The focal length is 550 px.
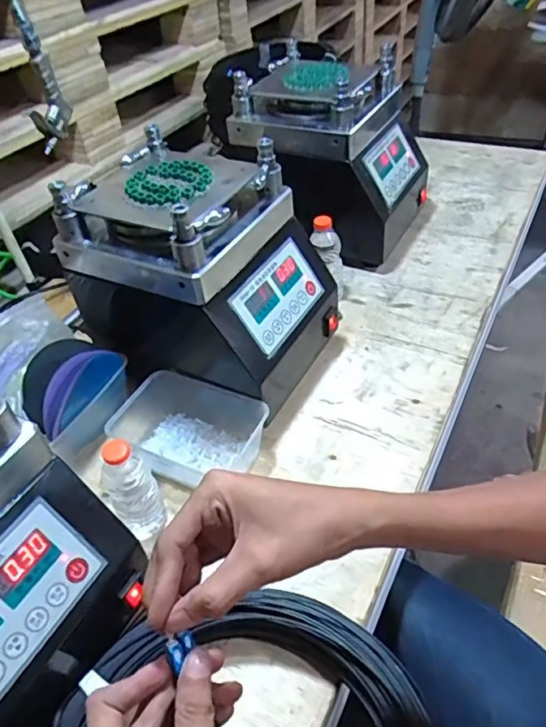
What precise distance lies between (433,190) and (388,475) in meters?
0.720

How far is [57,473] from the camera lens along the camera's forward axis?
46.1cm

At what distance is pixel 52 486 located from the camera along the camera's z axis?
1.504 feet

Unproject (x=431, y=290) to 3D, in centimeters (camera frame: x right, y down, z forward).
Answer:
(26.5, -12.3, 92.1)

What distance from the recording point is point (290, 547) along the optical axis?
324 millimetres

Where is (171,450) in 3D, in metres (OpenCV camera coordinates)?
(-0.130, 0.112, 0.707)

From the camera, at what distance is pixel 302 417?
0.736 meters

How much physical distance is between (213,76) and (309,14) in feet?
1.906

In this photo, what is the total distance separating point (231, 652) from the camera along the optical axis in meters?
0.529

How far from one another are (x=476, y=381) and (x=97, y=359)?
144.7 centimetres

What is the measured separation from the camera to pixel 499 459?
1.627 meters

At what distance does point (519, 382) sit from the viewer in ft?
6.042

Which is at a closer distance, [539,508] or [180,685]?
[180,685]

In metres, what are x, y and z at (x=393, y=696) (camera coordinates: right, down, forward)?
(0.097, 0.269, 0.446)

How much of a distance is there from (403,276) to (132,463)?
0.589 m

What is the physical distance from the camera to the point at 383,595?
562 mm

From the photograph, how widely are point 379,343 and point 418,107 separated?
1799mm

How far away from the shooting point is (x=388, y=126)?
0.913m

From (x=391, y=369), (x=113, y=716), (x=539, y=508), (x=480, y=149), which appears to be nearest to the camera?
(x=113, y=716)

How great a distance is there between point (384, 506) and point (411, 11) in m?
2.657

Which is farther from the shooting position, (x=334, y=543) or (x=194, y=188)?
(x=194, y=188)

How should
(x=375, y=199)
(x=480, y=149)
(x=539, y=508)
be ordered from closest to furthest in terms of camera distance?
(x=539, y=508) < (x=375, y=199) < (x=480, y=149)

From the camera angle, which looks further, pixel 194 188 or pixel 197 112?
pixel 197 112
